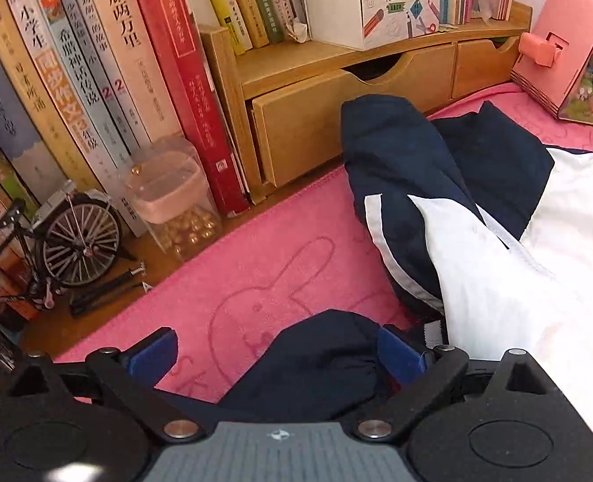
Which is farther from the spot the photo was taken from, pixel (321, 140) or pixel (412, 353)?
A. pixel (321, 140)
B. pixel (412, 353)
A
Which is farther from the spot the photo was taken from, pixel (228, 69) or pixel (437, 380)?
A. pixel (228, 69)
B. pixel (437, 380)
A
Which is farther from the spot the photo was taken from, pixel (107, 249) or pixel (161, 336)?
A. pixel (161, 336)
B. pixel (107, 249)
B
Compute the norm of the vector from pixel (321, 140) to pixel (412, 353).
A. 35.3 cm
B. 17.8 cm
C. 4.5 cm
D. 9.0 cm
B
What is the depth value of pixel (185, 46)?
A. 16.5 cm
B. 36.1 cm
A
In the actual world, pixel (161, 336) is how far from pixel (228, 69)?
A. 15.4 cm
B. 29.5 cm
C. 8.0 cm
A
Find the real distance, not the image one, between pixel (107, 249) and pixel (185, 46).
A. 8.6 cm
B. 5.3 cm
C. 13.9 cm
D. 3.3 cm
C
